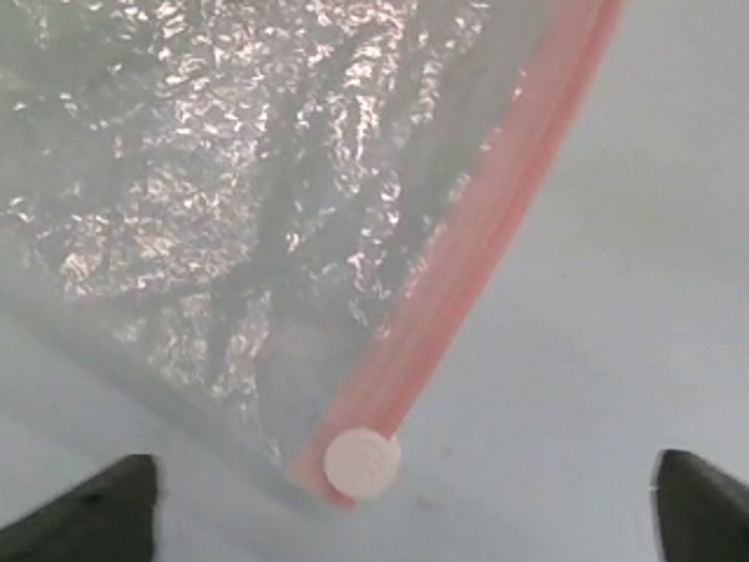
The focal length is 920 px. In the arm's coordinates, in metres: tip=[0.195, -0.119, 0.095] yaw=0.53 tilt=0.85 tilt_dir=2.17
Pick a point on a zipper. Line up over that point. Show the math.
Zipper: pixel (504, 188)
Going straight down, the gripper lands at: (439, 427)
Error right in the picture ≈ 0.017 m
Error up in the picture ≈ 0.060 m
Picture right, in the arm's axes = (cos(yaw), sin(yaw)) = (cos(0.53), sin(0.53)) = (0.863, 0.506)
Picture up, in the arm's axes = (-sin(yaw), cos(yaw)) = (-0.506, 0.863)
Move = error right × picture right + error up × picture up = 0.017 × (0.863, 0.506) + 0.060 × (-0.506, 0.863) = (-0.016, 0.060) m
New position = tip + move = (0.195, -0.119) + (-0.016, 0.060) = (0.179, -0.059) m
Distance to move = √((-0.016)² + 0.060²) = 0.062 m
Lined up already (within 0.02 m)? 0.062 ≥ 0.02, so no
